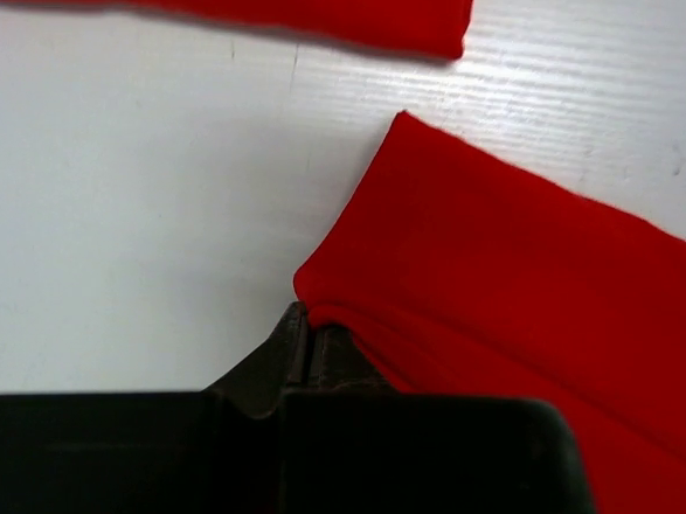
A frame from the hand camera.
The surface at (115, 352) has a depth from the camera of 8.4 in.
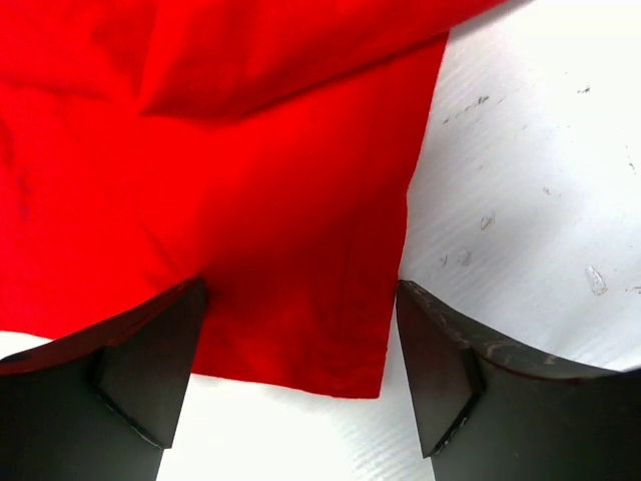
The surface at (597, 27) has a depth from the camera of 4.5 in.
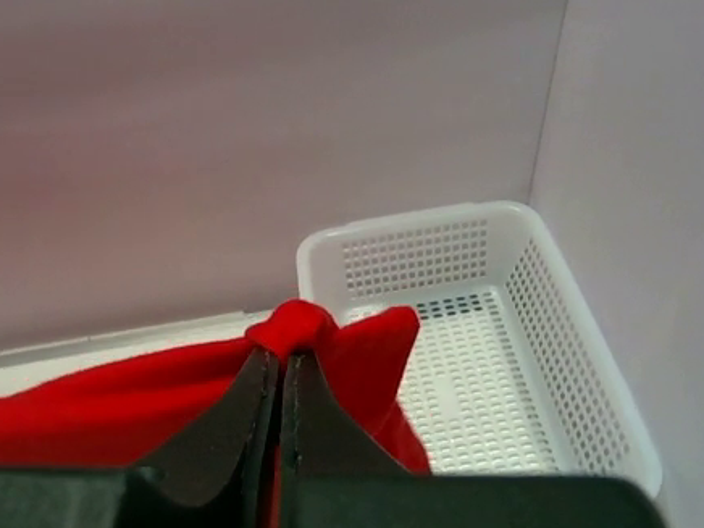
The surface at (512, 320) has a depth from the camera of 28.5 in.
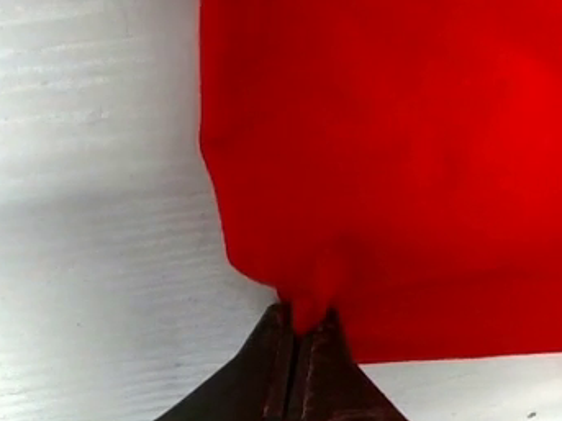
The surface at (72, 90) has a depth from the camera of 4.5 in.
